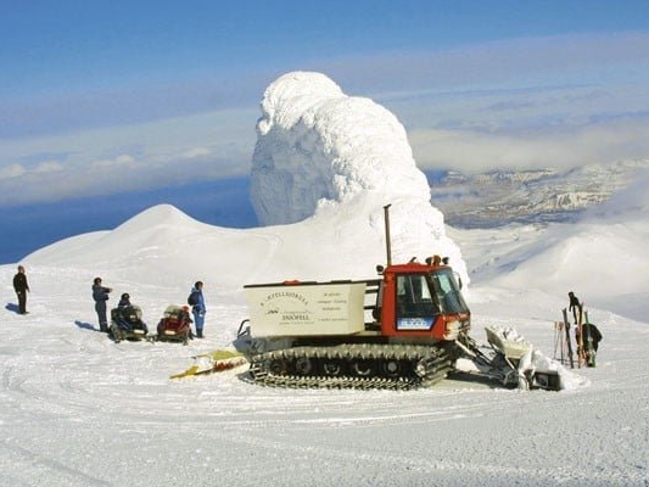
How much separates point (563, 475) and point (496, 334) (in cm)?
482

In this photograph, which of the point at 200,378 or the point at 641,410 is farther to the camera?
the point at 200,378

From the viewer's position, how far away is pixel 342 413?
10483mm

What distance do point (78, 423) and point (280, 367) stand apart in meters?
3.26

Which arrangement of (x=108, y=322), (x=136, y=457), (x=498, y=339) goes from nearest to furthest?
(x=136, y=457) < (x=498, y=339) < (x=108, y=322)

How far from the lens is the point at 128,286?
84.9 ft

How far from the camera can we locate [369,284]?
1261cm

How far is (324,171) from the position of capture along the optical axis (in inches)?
1759

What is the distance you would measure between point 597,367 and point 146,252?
2422 centimetres

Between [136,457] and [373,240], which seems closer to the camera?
[136,457]

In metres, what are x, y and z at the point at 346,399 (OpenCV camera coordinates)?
(0.29, 2.07, 11.28)

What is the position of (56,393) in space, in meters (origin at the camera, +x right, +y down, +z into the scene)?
(-3.81, 2.14, 12.18)

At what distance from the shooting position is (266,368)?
12.7m

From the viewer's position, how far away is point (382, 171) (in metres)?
42.5

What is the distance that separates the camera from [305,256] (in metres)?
37.4

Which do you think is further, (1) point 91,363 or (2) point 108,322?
(2) point 108,322

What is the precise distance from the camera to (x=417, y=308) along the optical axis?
12.1 metres

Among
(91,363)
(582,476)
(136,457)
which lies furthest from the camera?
(91,363)

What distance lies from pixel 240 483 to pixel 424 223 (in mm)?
32178

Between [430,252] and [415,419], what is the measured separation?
94.8 feet

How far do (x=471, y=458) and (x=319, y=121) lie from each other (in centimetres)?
3691

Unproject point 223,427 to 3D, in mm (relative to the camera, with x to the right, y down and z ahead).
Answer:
(-1172, 2140, 9920)

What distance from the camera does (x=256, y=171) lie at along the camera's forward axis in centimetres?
5071
